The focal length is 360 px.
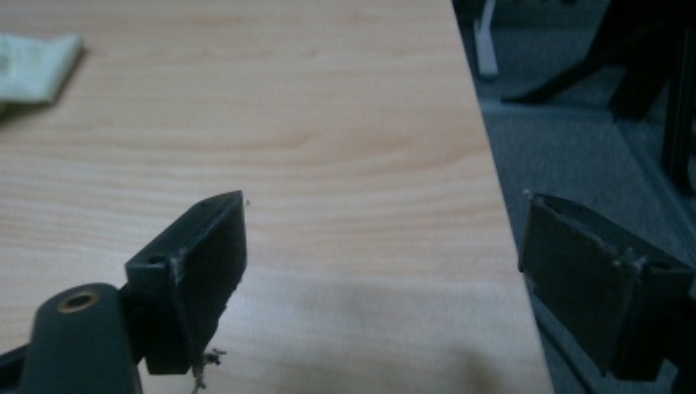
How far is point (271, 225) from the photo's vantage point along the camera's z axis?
0.157 meters

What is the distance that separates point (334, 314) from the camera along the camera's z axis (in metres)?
0.129

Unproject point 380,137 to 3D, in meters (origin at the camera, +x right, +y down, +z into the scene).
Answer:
(0.019, -0.034, 0.198)

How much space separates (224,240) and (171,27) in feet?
0.986

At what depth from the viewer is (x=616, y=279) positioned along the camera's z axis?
0.213 feet

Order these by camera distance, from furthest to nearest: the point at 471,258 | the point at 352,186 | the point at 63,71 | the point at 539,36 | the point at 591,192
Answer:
the point at 539,36 → the point at 591,192 → the point at 63,71 → the point at 352,186 → the point at 471,258

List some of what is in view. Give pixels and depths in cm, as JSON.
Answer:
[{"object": "pale cloth", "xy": [33, 63], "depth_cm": 27.1}]

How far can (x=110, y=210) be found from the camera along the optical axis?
0.545 ft

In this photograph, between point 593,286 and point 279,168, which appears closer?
point 593,286

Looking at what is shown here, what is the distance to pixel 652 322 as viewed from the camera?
0.063 metres

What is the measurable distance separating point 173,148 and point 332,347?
0.462 feet

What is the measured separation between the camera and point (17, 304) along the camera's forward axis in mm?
135

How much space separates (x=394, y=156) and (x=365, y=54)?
112 millimetres

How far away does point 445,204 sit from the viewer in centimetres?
16.4

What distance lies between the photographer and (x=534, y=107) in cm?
126.5

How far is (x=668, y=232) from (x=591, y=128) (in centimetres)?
42.0

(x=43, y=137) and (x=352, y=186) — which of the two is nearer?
(x=352, y=186)

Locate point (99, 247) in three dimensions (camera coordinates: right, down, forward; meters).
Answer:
(-0.106, 0.021, 0.152)
